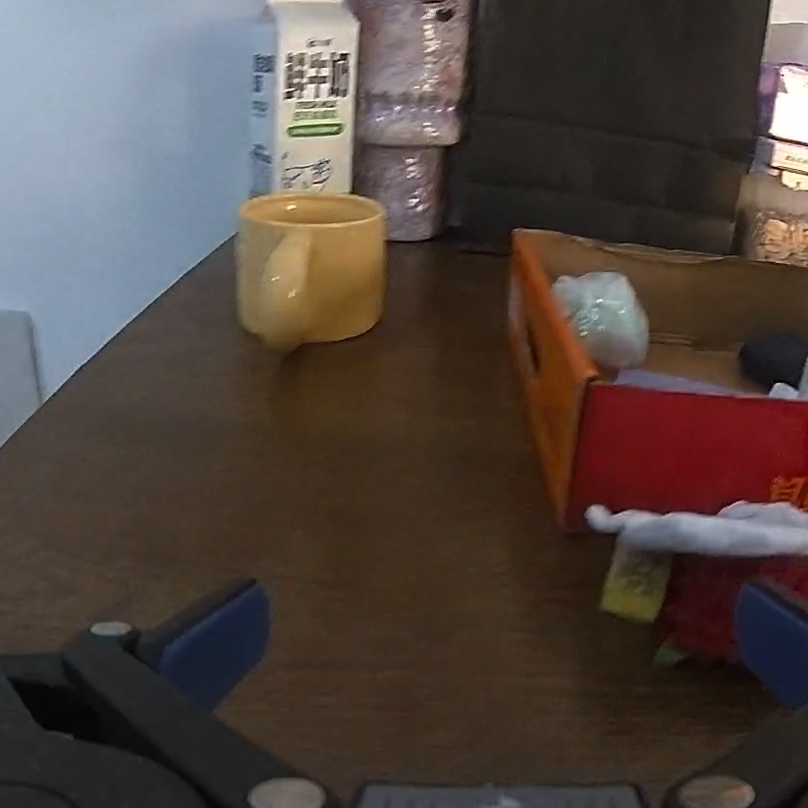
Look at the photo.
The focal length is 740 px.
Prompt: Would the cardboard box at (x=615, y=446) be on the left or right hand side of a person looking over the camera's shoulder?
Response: right

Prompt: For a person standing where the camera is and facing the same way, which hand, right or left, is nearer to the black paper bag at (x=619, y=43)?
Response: right

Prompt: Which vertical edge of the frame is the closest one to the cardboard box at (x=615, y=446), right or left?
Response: right

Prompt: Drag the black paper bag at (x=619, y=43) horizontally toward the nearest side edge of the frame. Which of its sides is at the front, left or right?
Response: right

